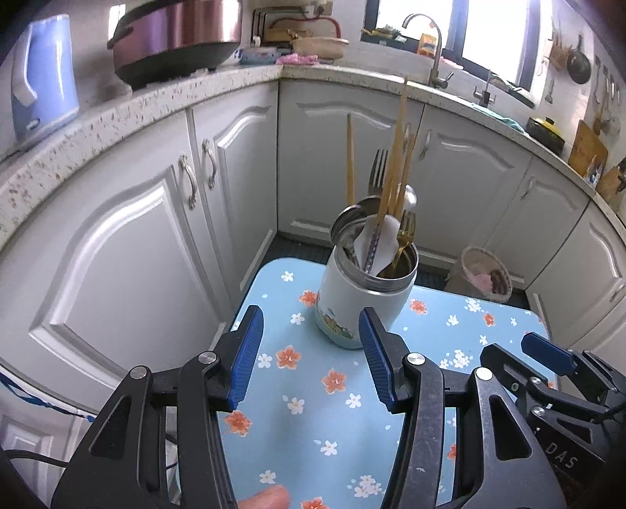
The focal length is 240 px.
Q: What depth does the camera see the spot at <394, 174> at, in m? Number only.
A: 0.214
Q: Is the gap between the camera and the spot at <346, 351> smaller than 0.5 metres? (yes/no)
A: Yes.
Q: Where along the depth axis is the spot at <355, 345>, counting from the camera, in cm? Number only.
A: 27.7
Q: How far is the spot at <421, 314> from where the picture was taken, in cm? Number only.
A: 32.8
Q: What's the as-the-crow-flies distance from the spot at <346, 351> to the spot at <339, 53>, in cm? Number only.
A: 106.2
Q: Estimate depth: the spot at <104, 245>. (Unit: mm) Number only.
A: 225
